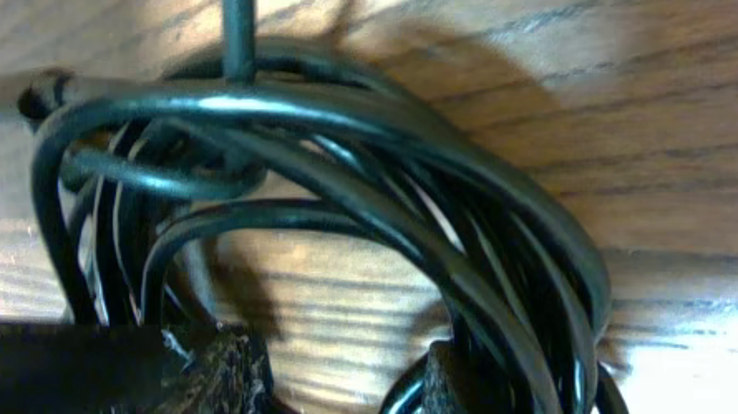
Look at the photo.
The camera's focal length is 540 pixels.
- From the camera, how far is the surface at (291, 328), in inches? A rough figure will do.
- I'd say 5 inches.
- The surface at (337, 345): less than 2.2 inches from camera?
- Nope.
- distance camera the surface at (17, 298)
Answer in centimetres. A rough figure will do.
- The surface at (17, 298) sits about 18 centimetres away.
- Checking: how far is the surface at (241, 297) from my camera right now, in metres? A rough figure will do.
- It's roughly 0.13 metres from the lens.
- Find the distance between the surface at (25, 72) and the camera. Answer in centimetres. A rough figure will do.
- Estimated at 13 centimetres.
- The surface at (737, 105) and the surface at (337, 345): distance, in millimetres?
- Somewhere around 88 millimetres.
